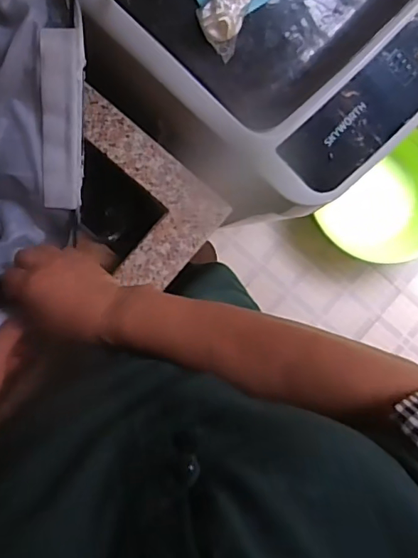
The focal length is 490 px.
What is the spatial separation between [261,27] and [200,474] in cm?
36.1

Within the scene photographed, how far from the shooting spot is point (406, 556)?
0.21 meters

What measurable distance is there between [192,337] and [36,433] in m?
0.12

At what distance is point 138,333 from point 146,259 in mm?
117

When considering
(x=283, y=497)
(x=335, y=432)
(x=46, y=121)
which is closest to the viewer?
(x=283, y=497)

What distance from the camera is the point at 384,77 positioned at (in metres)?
0.46

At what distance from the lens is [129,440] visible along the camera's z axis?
0.879 ft

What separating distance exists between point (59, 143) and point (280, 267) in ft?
3.09

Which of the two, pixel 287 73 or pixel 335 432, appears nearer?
pixel 335 432

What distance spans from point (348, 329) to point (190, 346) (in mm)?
1091

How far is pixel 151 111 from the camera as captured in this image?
52.7 cm

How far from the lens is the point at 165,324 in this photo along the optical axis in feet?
1.23

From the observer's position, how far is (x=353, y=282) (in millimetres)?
1363

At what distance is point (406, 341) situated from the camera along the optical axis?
1.37m

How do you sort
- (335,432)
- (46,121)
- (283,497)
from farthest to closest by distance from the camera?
(46,121)
(335,432)
(283,497)

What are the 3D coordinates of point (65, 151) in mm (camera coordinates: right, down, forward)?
(-139, -124, 442)

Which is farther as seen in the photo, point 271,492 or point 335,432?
point 335,432

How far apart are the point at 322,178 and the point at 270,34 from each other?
13.8cm

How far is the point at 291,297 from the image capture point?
134.7 centimetres

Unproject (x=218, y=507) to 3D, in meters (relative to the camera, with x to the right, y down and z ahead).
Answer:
(0.001, 0.086, 0.211)

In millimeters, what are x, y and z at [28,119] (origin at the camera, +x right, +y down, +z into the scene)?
(-171, -151, 427)

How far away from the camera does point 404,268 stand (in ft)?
4.54
